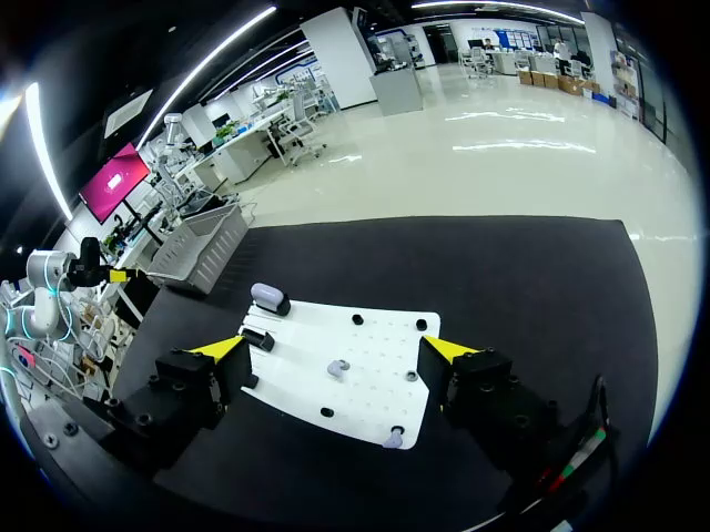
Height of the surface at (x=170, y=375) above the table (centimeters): 22
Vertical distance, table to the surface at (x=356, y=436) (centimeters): 0
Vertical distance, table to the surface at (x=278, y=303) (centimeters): 4
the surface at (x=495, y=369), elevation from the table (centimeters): 18
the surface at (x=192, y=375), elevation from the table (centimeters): 22
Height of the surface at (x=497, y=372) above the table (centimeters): 17
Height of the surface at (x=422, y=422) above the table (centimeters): 0
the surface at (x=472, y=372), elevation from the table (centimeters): 18
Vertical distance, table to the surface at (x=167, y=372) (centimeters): 22
